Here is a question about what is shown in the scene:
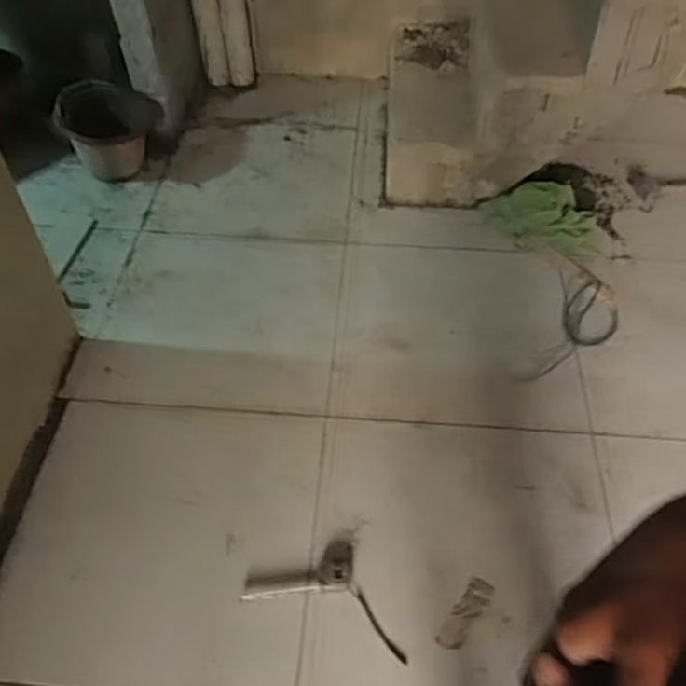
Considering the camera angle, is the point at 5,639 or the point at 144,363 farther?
the point at 144,363

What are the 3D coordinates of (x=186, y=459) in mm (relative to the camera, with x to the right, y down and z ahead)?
(-359, 267, 1525)

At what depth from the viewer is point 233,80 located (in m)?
2.741

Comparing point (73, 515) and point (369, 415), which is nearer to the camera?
point (73, 515)

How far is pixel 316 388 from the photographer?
66.02 inches

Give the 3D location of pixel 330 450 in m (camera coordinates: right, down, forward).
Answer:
(-0.030, 0.253, 1.557)

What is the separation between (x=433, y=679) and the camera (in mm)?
1239

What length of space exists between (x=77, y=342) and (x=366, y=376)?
0.773 m

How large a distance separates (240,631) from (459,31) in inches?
85.51

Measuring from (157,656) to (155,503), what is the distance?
319 millimetres

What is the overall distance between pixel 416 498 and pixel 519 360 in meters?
0.506

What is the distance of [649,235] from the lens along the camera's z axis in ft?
6.808

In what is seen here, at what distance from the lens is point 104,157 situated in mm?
2291

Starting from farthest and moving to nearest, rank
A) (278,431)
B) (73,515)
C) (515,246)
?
(515,246) → (278,431) → (73,515)

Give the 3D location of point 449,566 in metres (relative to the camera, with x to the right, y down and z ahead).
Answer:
(0.221, 0.462, 1.374)

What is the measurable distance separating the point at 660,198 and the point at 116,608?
1969 millimetres

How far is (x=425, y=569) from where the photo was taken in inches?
53.90

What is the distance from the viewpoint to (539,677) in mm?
379

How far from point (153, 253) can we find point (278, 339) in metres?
0.535

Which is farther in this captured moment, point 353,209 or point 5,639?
point 353,209

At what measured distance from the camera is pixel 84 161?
2.310m

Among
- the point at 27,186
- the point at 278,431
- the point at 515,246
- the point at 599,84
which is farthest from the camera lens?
the point at 27,186

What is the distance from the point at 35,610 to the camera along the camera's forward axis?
128.5cm
